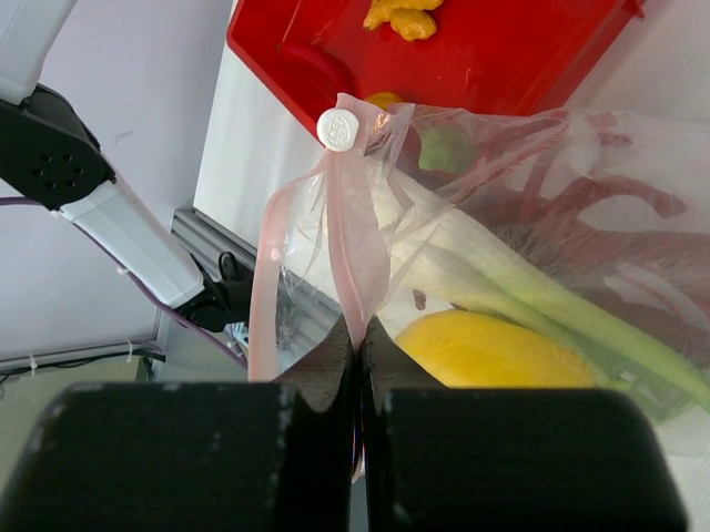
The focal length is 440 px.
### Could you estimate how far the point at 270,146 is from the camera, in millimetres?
653

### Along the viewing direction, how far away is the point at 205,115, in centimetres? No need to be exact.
83

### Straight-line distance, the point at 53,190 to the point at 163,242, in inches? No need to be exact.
5

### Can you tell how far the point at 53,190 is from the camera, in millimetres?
361

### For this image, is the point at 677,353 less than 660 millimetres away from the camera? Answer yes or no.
Yes

